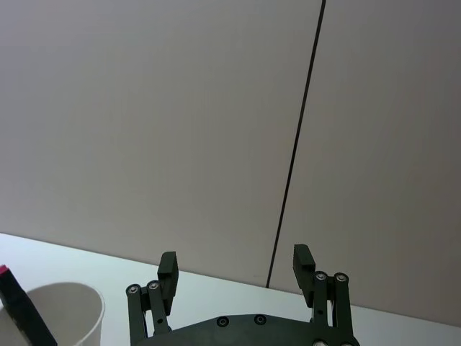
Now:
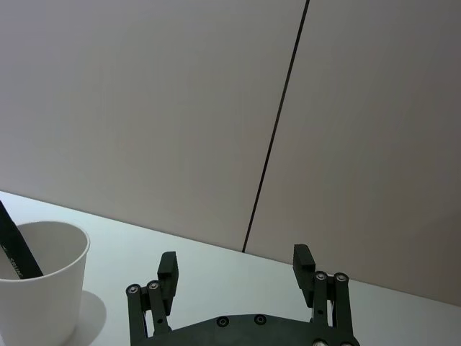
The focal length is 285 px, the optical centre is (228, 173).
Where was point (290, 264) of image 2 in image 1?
hidden
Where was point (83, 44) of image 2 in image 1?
[88, 86]
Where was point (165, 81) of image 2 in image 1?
[173, 118]
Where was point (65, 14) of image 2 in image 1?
[69, 58]
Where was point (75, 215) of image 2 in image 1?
[90, 258]
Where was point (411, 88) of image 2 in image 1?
[438, 107]
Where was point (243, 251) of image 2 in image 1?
[267, 286]
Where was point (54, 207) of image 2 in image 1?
[68, 250]
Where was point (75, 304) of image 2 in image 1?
out of view
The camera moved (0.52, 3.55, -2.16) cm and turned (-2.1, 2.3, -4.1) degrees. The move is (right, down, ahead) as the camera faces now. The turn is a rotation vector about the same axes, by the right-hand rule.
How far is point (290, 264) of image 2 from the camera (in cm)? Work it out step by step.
Same point in image 1: hidden, so can't triangulate
Estimated depth ≈ 49.2 cm
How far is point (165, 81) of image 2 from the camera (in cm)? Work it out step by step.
Same point in image 1: (173, 118)
Lens distortion: small
With the camera's turn undone = (173, 118) rotated by (2.1, -2.3, 4.1) degrees = (165, 102)
Shift in y = 102 − 81 = 21 px
Pixels from centre = 102 − 173 = -71 px
Depth = (focal length × move down − pixels from centre × move ahead) / shift = (285 × 3.55 − (-71) × (-2.16)) / 21 = (1011.75 − 153.36) / 21 = 858.39 / 21 = 40.9 cm
